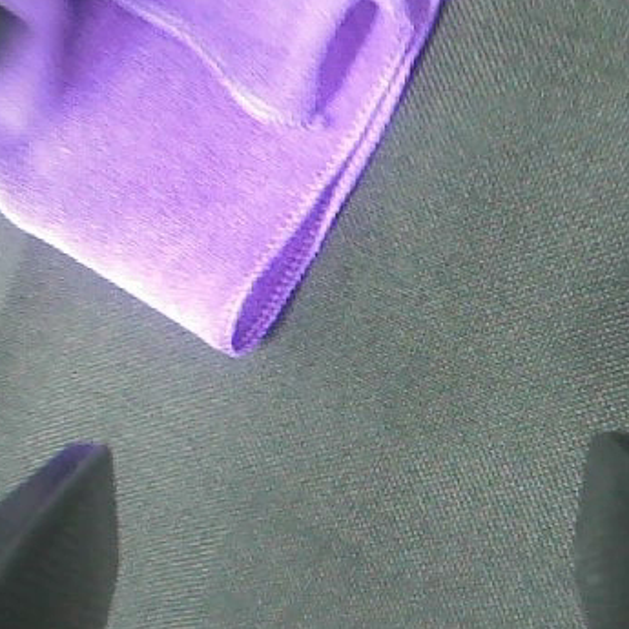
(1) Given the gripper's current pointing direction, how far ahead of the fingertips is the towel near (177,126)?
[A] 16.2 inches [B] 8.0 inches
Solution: [B] 8.0 inches
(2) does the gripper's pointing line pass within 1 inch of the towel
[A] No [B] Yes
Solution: [A] No
